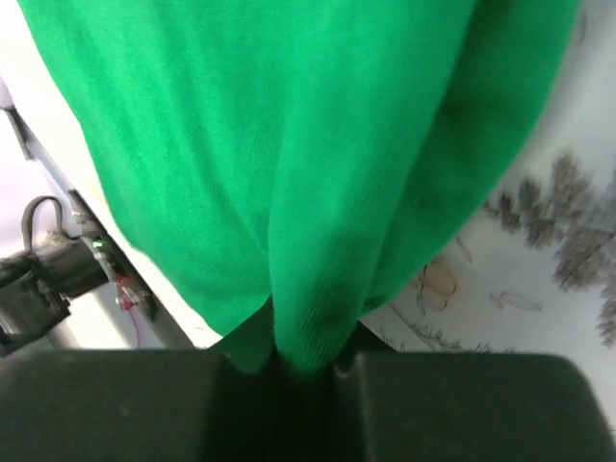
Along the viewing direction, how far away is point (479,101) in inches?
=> 2.9
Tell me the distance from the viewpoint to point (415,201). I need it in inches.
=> 3.4
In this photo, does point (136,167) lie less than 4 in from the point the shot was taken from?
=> no
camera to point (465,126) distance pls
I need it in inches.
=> 3.0
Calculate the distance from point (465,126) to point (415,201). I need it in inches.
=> 0.8
